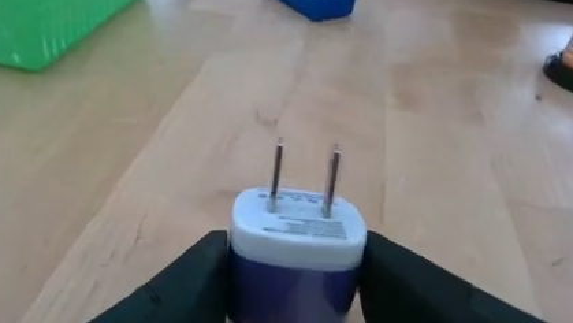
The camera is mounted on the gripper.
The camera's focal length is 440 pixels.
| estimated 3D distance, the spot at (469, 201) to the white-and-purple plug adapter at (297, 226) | 101 millimeters |
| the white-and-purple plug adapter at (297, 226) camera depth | 95 millimeters |
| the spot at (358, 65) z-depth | 249 millimeters |
